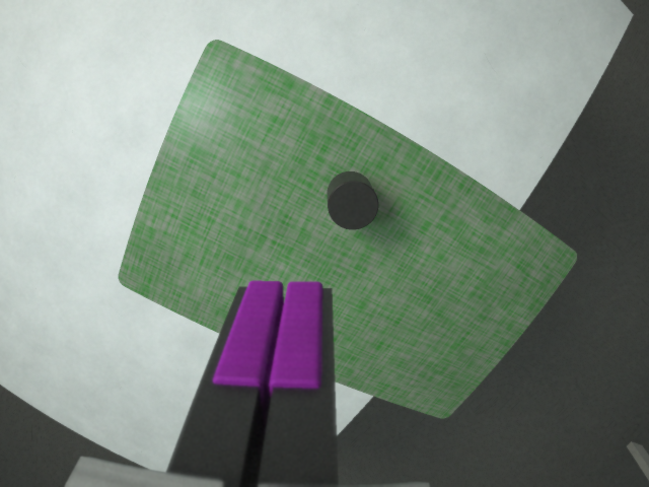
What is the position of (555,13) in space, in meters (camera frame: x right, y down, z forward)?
(0.244, -0.244, 0.320)

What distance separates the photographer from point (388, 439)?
139.1 cm

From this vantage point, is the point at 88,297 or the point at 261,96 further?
the point at 88,297

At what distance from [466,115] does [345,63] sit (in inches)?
5.19

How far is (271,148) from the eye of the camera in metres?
0.378

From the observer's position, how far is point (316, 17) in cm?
33.0

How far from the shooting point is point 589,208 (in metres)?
1.040

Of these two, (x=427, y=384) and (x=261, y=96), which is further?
(x=427, y=384)

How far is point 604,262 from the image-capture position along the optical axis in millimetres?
1113

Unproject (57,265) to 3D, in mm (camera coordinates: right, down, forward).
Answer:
(-341, 28, 425)

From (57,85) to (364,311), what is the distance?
1.437 feet

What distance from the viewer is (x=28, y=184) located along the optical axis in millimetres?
383

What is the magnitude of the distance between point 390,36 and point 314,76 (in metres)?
0.084

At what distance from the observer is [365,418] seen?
4.391 feet

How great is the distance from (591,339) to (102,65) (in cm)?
163.5

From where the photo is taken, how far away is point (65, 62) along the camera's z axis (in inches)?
13.13

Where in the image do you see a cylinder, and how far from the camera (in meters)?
(352, 201), 0.354 meters
